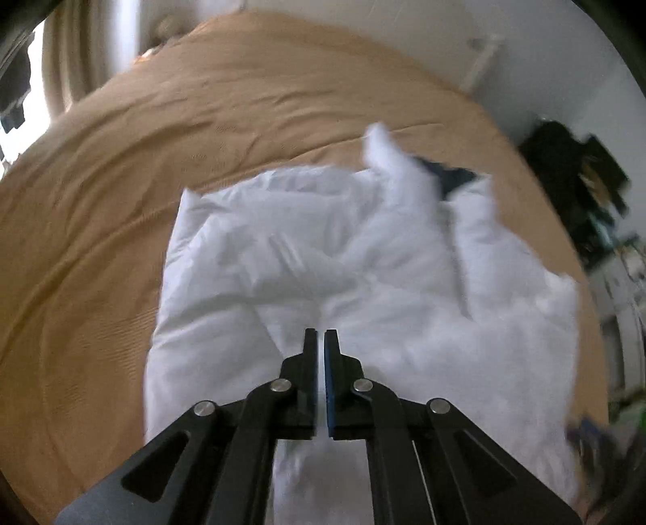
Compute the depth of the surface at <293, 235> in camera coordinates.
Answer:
184mm
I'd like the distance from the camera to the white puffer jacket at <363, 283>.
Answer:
189mm
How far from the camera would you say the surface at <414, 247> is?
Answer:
219mm
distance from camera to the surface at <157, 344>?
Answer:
117mm
